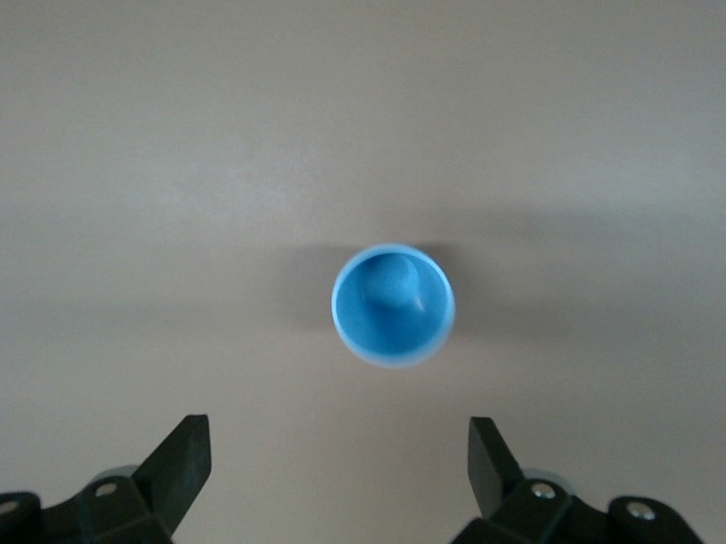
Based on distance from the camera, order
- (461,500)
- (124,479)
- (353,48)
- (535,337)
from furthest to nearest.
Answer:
(461,500)
(535,337)
(353,48)
(124,479)

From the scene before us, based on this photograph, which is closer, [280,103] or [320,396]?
[280,103]

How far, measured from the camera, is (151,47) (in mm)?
376

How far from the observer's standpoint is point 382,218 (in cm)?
39.2

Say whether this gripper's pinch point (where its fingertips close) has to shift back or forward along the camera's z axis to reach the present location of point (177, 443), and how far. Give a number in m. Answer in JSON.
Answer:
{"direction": "back", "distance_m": 0.036}

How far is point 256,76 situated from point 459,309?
0.273 metres

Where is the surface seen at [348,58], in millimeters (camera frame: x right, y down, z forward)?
(-15, -186, 373)

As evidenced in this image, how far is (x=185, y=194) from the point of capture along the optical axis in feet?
1.295

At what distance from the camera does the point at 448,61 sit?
1.215ft

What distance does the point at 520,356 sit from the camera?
40.7cm

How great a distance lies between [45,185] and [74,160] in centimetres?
3.6

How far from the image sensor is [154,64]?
378mm

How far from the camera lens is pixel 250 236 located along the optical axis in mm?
399

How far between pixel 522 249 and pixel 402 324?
128 millimetres

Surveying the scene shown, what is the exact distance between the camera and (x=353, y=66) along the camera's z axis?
373mm

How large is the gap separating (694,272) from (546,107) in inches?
7.88

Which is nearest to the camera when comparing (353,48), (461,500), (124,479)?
(124,479)

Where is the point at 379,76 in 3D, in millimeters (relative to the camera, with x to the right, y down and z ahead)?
(11, -171, 374)

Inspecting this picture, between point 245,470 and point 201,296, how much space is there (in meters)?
0.180

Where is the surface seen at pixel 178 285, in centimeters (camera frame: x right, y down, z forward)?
(-17.5, 0.8, 40.8)

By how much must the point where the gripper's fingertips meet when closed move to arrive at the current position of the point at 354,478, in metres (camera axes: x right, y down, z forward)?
(-0.002, 0.137, 0.267)

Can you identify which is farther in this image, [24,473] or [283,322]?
[24,473]

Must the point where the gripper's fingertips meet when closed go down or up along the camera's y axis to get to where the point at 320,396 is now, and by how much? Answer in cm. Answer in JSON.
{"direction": "down", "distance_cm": 5.2}

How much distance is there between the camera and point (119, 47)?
0.377m

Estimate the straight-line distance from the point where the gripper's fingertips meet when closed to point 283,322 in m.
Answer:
0.255

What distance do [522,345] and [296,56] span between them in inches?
12.82

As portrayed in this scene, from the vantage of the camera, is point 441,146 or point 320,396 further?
point 320,396
